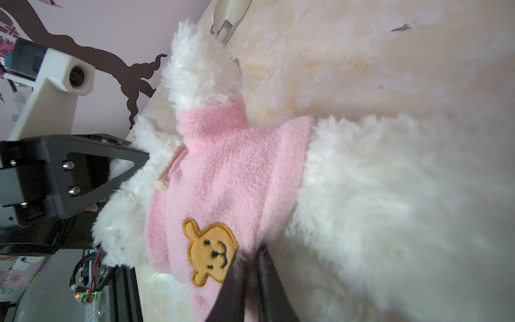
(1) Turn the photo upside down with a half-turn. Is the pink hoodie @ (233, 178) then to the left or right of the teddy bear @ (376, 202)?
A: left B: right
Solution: B
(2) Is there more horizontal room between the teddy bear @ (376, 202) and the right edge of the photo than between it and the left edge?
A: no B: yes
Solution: A
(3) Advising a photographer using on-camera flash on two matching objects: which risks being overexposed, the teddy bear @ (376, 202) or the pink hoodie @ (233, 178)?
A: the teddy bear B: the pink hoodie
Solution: A
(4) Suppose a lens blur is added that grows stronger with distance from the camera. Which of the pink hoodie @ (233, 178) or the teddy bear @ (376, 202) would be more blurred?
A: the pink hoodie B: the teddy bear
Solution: A
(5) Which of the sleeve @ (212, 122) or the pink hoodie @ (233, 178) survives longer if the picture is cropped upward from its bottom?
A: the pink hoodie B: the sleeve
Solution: B
